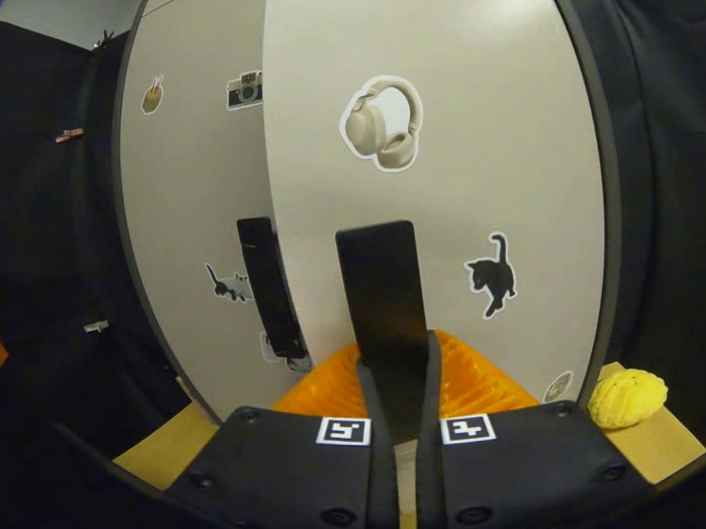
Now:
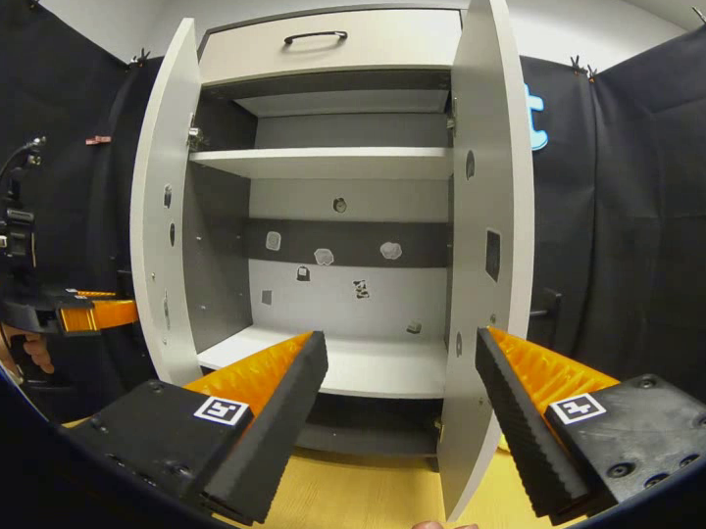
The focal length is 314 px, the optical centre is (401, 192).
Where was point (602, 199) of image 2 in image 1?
[653, 117]
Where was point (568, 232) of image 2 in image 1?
[626, 156]
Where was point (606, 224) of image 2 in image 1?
[663, 145]
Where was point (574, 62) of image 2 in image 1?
out of view
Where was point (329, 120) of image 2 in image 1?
hidden
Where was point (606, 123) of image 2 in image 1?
[639, 37]
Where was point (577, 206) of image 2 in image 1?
[629, 126]
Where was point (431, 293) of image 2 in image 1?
hidden
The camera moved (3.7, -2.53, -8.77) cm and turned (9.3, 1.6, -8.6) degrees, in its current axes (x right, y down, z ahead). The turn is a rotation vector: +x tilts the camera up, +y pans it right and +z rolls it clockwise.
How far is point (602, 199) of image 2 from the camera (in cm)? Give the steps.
Match in image 1: (653, 117)
Lens distortion: too large to triangulate
Depth by eye ≈ 45.6 cm
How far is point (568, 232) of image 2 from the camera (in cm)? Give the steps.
Match in image 1: (626, 156)
Lens distortion: too large to triangulate
Depth by eye ≈ 45.7 cm
